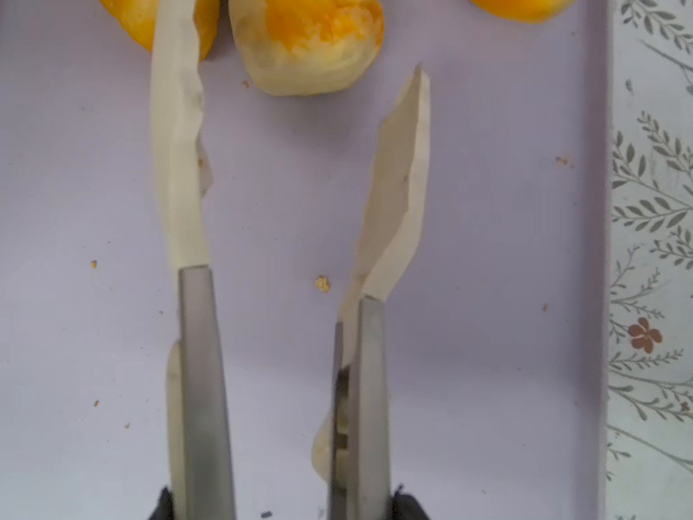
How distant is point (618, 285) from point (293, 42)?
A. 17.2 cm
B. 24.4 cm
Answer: A.
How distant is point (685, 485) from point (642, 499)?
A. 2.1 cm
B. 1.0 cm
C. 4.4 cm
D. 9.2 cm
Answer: A.
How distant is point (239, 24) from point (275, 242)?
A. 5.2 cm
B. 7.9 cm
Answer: B.
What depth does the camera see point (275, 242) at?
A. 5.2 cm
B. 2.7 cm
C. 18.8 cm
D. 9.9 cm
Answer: C.
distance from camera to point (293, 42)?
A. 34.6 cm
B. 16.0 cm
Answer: B.
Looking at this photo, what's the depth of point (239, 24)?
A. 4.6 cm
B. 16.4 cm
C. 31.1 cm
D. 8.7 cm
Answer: B.
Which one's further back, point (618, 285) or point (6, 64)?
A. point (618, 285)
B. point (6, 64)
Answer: A.
